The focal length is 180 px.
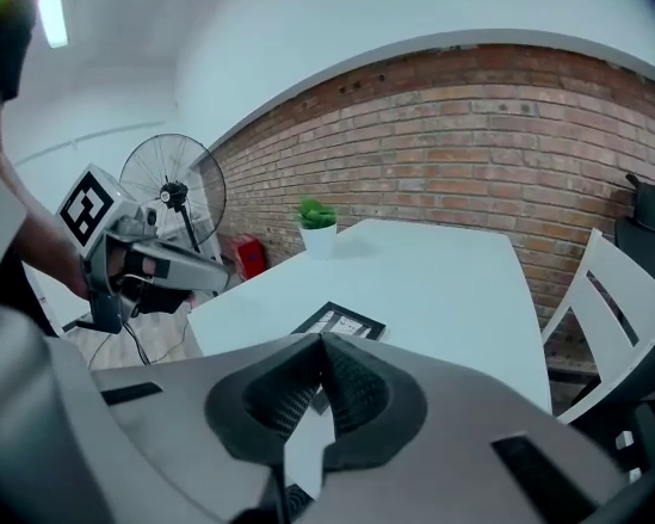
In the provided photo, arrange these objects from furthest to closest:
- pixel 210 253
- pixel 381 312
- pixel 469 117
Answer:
pixel 210 253
pixel 469 117
pixel 381 312

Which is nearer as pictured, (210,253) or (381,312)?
(381,312)

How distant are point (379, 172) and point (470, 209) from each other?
0.40 meters

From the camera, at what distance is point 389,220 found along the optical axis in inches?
31.41

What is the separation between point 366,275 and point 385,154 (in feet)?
1.87

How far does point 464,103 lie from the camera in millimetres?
410

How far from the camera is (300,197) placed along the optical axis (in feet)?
3.57

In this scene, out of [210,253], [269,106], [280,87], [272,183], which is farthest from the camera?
[210,253]

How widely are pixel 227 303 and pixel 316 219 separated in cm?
30.1

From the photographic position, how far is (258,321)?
32.2cm

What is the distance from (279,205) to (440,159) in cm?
103.7

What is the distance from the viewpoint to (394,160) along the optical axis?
2.192 feet

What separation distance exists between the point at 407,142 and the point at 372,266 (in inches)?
21.57

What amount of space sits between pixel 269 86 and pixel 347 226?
899 millimetres

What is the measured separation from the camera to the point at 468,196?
0.56 meters

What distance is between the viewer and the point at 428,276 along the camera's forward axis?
37.8 cm

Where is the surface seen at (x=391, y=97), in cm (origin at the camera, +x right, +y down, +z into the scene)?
(26.8, -65.7, 54.2)

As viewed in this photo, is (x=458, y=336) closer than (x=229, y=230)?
Yes

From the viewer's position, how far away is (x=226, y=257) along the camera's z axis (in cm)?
242.0

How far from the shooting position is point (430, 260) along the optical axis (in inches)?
17.09

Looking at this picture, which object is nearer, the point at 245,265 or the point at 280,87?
the point at 280,87

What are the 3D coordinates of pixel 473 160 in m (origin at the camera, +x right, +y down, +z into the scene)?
(0.530, -0.353, 0.493)

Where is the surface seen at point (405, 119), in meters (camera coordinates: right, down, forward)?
(0.314, -0.555, 0.564)
